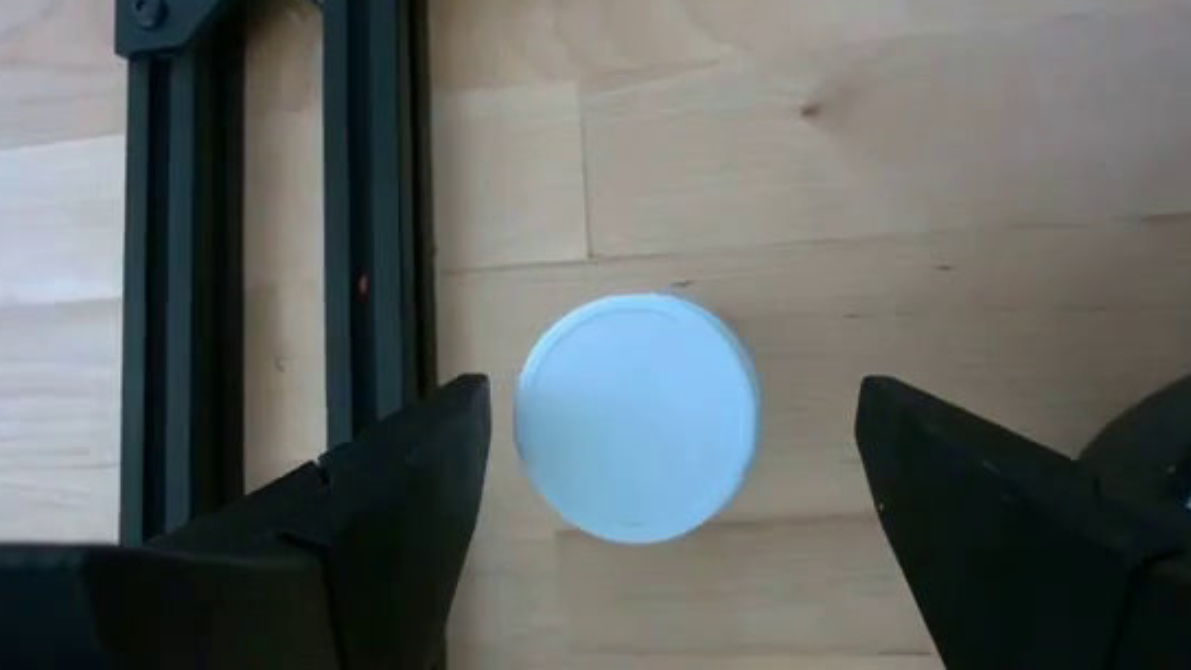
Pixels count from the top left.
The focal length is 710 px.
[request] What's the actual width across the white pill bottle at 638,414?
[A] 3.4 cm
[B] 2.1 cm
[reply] A
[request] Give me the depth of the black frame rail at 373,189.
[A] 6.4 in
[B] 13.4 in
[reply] A
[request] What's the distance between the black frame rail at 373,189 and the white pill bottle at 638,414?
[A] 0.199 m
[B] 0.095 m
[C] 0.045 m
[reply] B
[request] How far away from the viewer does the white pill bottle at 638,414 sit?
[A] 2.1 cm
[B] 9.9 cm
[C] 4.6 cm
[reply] B
